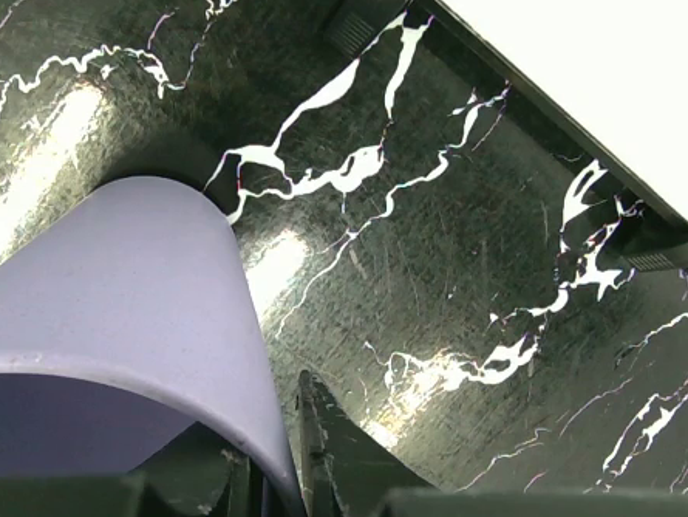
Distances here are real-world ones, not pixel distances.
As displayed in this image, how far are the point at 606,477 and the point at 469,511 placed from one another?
0.293 meters

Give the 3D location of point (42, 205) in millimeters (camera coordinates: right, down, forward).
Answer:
(-101, -18, 196)

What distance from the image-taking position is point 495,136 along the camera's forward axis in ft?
0.732

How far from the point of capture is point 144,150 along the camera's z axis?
0.198 meters

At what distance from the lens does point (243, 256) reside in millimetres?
217

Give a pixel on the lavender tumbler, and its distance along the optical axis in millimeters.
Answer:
[91, 322], 88 millimeters

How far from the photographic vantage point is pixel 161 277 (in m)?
0.114

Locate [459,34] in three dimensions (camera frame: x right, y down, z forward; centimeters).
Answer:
(3.4, -6.7, 18.8)

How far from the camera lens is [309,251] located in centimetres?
22.2

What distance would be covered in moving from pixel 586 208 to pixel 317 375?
0.403 feet

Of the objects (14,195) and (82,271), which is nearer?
(82,271)

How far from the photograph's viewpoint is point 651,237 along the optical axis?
0.784 ft

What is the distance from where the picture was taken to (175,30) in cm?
18.8

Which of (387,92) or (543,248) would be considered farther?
(543,248)

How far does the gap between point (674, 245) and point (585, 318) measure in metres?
0.048

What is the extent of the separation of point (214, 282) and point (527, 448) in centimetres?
20.1

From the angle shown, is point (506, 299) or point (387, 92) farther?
point (506, 299)

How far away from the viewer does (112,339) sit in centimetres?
8.6
